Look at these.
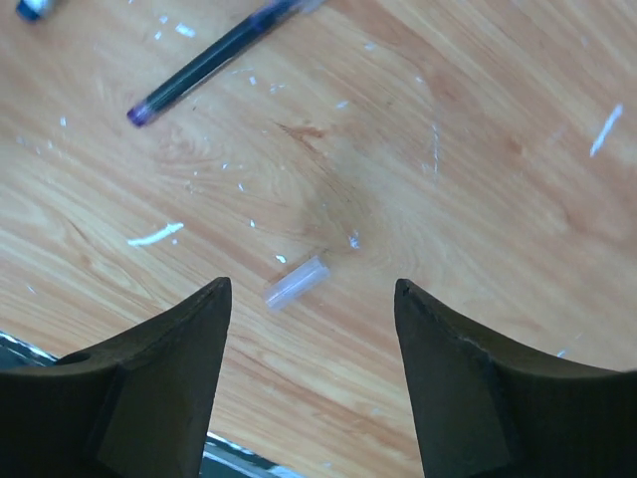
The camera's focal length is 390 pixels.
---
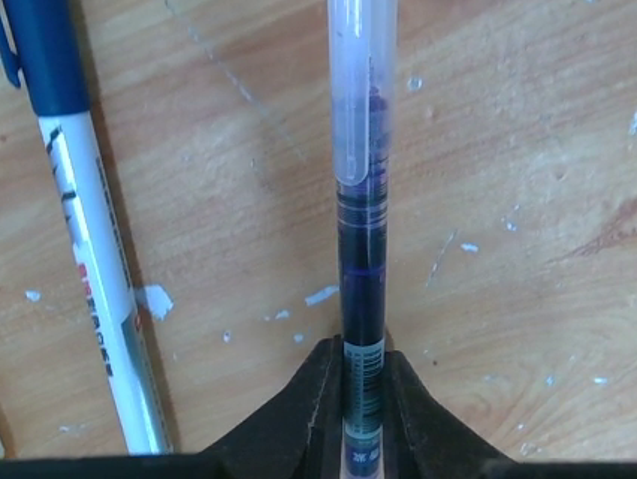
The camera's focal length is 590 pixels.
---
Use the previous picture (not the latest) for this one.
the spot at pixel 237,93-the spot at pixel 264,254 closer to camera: The spot at pixel 237,93
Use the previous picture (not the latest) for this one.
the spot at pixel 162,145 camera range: 20.1cm
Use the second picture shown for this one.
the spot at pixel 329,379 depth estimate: 11.4cm
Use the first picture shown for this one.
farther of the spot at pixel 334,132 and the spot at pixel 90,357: The spot at pixel 334,132
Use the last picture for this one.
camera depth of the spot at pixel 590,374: 14.9cm
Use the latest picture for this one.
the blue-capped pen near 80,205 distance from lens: 12.9cm
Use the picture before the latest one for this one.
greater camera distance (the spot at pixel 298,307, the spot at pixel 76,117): The spot at pixel 298,307
